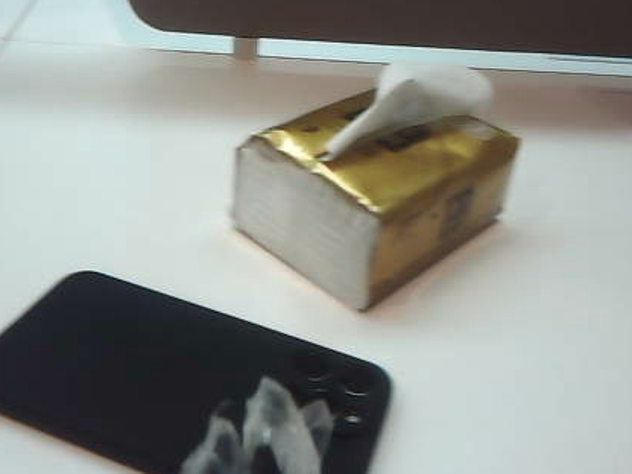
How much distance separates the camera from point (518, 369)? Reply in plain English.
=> Somewhere near 324 mm.
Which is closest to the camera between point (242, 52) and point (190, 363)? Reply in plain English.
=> Point (190, 363), by the look of it.
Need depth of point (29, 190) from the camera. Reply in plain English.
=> 396 mm.
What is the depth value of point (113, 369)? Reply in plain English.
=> Point (113, 369) sits about 282 mm away.
